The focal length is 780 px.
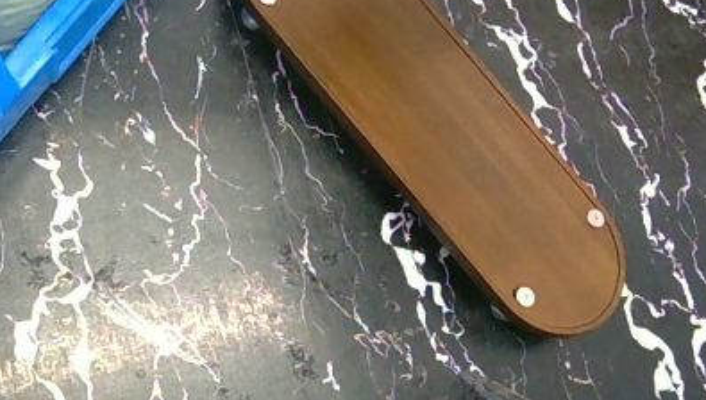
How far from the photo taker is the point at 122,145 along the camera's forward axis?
40.9cm

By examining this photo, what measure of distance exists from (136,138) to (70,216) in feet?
0.19

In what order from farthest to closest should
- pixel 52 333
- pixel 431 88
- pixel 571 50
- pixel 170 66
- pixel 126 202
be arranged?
pixel 571 50 → pixel 431 88 → pixel 170 66 → pixel 126 202 → pixel 52 333

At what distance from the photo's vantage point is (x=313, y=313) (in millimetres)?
421

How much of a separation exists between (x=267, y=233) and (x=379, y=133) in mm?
85

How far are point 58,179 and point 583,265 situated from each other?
0.991 ft

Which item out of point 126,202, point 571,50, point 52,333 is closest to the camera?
point 52,333

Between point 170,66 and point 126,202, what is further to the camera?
point 170,66

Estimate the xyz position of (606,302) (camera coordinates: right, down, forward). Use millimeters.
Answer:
(145, 61, 472)

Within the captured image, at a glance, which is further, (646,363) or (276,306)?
(646,363)

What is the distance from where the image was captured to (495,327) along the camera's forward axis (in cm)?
46.7

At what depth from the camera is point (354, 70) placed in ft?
1.50

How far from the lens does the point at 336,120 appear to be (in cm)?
47.2

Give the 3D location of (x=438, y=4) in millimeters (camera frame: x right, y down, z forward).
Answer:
(53, -126, 538)

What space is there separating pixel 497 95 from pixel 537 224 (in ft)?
0.27

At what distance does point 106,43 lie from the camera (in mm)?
428

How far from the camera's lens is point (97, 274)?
37.8cm

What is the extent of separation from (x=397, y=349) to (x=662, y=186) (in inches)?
9.42

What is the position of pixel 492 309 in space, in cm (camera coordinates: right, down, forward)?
(8.0, 6.6, 46.8)

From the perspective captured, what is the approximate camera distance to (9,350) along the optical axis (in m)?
0.35

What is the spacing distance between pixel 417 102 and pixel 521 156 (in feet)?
0.23

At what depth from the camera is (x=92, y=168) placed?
0.40m

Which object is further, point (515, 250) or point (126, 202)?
point (515, 250)
